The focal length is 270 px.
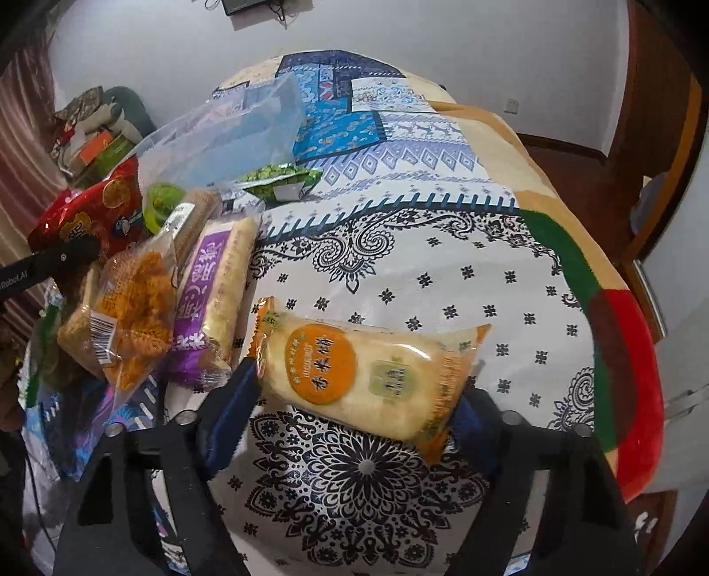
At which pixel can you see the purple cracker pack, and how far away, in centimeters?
(213,301), 13.2 centimeters

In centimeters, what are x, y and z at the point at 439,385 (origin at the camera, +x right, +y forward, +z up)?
(3.2, 8.6, -3.1)

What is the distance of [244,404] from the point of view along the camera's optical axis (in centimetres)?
9.0

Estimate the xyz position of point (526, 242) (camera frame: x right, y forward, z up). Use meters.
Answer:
(0.109, 0.138, 0.031)

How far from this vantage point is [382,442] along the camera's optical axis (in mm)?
104

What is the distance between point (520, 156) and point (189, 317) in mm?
347

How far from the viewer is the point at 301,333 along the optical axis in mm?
106

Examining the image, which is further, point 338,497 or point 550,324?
point 550,324

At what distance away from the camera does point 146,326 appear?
106 mm

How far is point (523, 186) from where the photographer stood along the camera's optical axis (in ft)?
0.614

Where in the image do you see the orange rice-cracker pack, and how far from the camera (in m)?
(364,377), 0.094 m

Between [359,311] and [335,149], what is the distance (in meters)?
0.186

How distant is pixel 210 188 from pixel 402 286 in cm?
22.0

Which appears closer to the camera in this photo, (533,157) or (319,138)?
(319,138)

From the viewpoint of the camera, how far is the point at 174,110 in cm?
114.1

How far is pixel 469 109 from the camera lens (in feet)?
1.003

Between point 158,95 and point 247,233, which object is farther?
point 158,95

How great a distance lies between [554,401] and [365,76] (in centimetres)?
61.4

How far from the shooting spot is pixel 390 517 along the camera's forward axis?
0.270 feet

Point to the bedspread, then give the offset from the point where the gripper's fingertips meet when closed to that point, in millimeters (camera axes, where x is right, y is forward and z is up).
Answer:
(443,275), offset (47, 1, 46)
